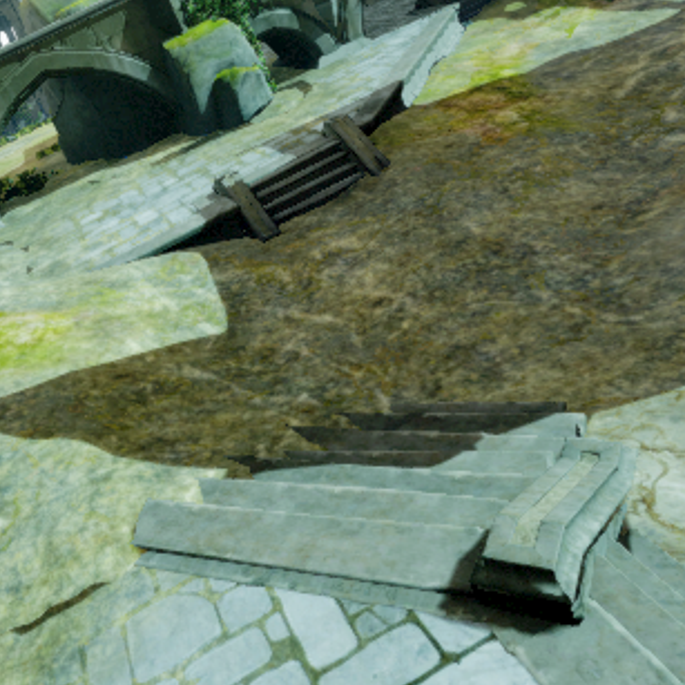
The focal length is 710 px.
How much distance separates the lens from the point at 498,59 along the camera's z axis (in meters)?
21.5

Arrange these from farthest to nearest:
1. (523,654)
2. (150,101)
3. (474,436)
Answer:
(150,101), (474,436), (523,654)

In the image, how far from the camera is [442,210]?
1391 cm

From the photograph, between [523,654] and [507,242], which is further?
[507,242]

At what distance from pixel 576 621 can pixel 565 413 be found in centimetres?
316

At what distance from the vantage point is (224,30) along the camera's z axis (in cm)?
2191

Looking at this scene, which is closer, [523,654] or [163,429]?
[523,654]

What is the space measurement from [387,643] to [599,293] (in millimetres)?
6770

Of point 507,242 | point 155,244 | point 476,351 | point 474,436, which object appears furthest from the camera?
point 155,244

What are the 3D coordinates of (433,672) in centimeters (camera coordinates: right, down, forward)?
(58, 230, 550)

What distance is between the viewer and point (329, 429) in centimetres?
902

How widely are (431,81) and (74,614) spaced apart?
1839 centimetres

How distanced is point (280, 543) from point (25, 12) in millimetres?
24263

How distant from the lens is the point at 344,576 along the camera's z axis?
6.34 metres

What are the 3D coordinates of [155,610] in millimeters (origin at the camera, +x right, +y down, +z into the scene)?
(-1767, 2462, 6640)

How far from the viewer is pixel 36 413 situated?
9466mm

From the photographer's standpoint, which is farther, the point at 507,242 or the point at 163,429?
the point at 507,242

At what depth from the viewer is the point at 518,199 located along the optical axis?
1379 cm

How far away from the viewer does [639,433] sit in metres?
7.96

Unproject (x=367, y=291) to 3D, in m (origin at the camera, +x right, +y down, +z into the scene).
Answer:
(0.33, -0.91, 12.43)

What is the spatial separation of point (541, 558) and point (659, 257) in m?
7.02

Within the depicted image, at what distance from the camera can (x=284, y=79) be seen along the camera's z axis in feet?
82.8

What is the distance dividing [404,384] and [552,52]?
14657mm
